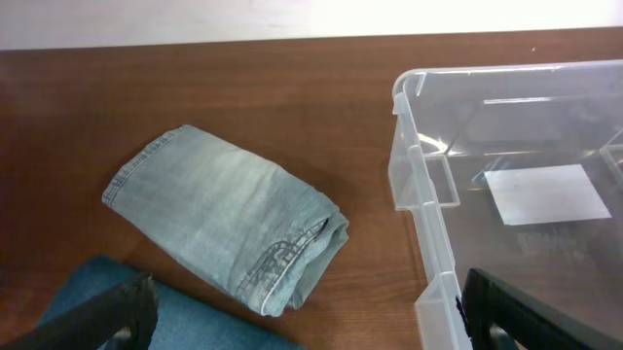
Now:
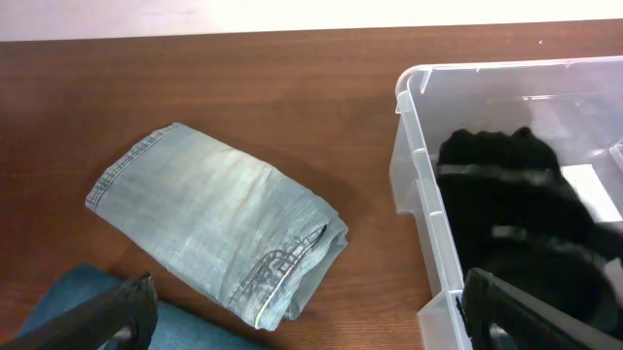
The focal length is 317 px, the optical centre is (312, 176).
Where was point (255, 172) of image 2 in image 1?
[261, 170]
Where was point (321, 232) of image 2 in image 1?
[323, 225]
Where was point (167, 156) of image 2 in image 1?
[179, 155]
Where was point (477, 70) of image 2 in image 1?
[469, 74]
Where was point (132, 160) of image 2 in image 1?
[146, 159]
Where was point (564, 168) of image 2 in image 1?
[554, 167]
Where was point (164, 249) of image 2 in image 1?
[176, 242]
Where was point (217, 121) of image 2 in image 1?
[225, 123]
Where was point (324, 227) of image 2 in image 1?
[326, 220]
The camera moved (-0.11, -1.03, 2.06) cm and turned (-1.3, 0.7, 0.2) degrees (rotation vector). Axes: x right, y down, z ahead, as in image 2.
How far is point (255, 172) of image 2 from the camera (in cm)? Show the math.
Same point in image 1: (261, 170)
Lens distortion: small
Without the rotation = (261, 170) rotated by (1.3, -0.7, -0.2) degrees = (257, 163)
Shift in y = 163 - 172 = -9 px, too small to triangulate
Depth: about 34.3 cm
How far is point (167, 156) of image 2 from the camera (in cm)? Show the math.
Same point in image 1: (179, 155)
Lens distortion: small
Without the rotation = (179, 155) rotated by (1.3, -0.7, -0.2) degrees = (174, 148)
Shift in y = 148 - 156 = -8 px, too small to triangulate
Depth: about 35.1 cm
